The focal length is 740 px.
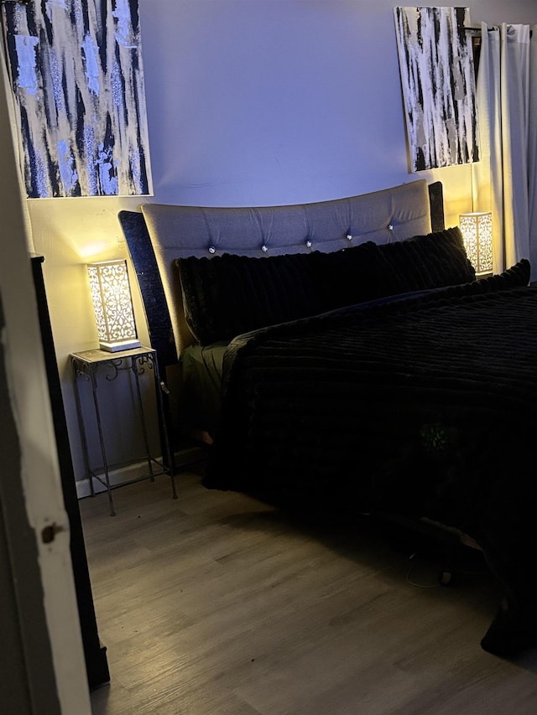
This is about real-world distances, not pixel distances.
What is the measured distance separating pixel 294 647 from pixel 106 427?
1.57 metres

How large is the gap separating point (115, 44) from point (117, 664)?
239cm

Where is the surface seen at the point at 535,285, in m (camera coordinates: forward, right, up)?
(3.40, 1.24, 0.33)

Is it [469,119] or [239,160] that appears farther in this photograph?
[469,119]

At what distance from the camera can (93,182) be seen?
10.0 ft

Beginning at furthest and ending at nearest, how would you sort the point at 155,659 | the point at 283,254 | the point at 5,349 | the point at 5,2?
the point at 283,254 > the point at 5,2 > the point at 155,659 > the point at 5,349

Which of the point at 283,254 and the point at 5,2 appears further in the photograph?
the point at 283,254

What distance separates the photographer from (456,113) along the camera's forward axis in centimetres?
430

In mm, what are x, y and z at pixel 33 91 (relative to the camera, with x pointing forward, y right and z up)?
(2861, -912, 1035)

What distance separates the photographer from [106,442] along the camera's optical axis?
320 centimetres

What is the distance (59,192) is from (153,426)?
1097 millimetres

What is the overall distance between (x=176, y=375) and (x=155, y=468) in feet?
1.45

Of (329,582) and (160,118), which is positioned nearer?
(329,582)

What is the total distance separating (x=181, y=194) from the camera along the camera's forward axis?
3334mm

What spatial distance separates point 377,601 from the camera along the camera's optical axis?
2098 millimetres

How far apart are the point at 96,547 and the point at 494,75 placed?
11.5 ft

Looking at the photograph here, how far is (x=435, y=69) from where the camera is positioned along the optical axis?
419cm

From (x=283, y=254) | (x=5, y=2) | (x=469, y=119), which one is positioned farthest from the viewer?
(x=469, y=119)

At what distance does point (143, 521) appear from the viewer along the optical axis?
2818 mm

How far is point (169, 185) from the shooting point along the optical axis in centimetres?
330

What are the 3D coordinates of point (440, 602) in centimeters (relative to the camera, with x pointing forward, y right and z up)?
(207, 48, -69)

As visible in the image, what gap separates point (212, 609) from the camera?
2.14 m

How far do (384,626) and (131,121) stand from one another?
7.40ft
